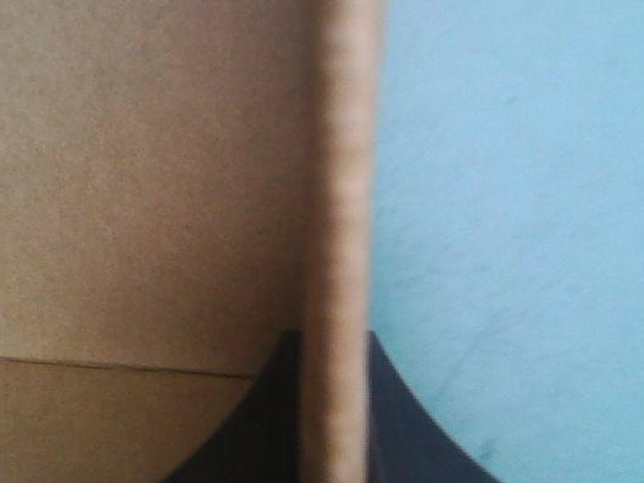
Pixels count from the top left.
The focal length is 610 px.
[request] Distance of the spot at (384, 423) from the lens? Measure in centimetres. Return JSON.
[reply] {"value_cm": 8.6}
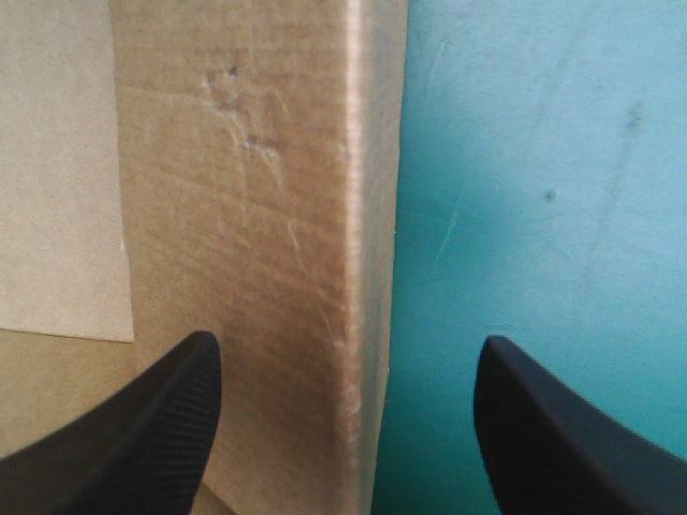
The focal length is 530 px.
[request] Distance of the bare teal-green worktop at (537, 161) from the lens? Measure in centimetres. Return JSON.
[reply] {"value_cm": 19.4}
